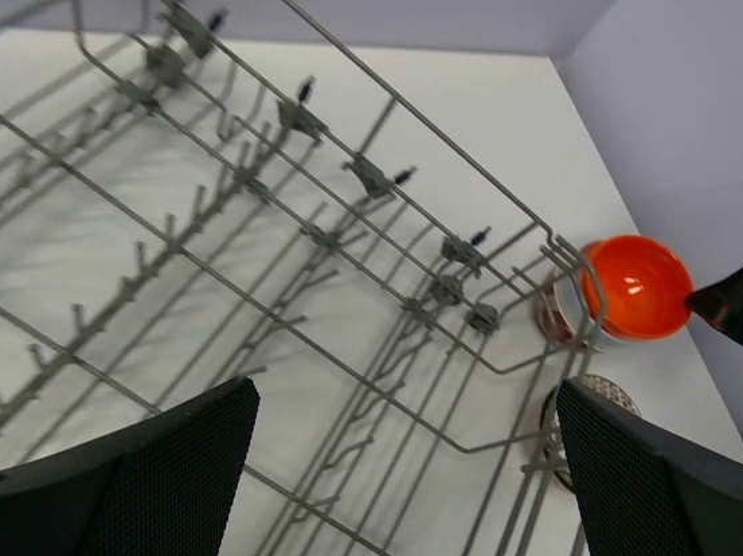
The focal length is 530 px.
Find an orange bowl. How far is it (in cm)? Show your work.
Pixel: (646, 282)
Endpoints: (628, 235), (658, 337)
Size in pixels = √((658 - 628)² + (337 - 235)²) = 106 px
True size ≈ 10.8 cm
Distance from the camera = focal length · true size / size in pixels = 530 · 10.8 / 106 = 54.0 cm
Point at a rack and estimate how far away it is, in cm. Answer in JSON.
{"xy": [395, 309], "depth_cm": 50.6}
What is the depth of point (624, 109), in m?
0.767
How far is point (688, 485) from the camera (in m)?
0.076
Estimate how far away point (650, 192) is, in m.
0.765
